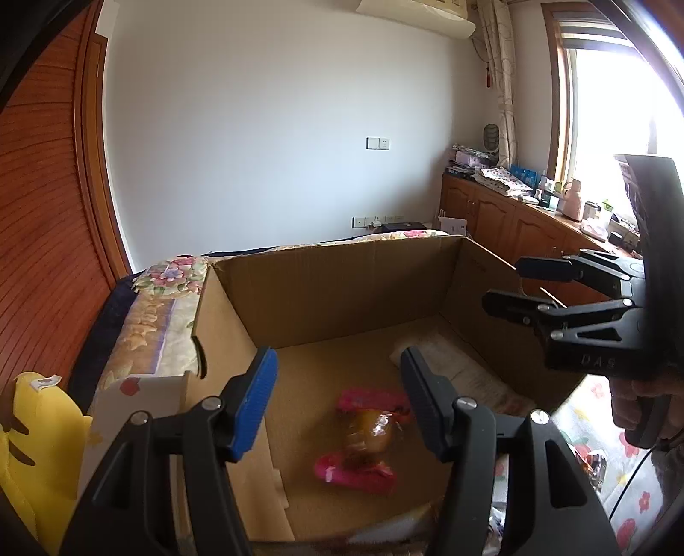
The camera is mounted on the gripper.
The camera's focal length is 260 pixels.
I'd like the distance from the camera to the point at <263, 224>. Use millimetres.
1778 millimetres
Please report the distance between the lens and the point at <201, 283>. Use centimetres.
85.3 centimetres
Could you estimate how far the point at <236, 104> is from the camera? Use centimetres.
127.8 centimetres
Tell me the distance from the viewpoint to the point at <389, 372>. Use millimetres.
280 millimetres
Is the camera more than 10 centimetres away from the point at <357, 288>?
yep
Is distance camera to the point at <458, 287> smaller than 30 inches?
yep
